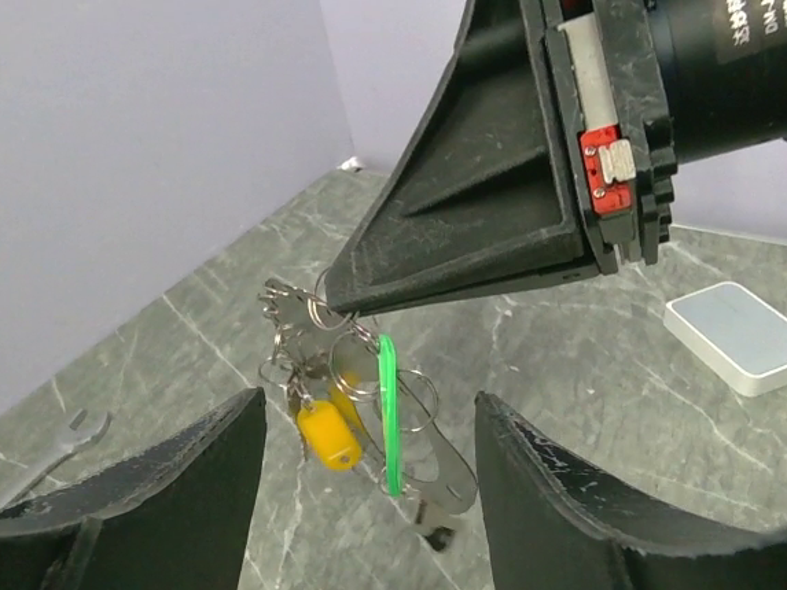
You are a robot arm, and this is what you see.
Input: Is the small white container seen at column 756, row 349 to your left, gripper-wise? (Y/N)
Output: N
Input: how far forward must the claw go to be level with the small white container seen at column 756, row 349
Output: 20.0 cm
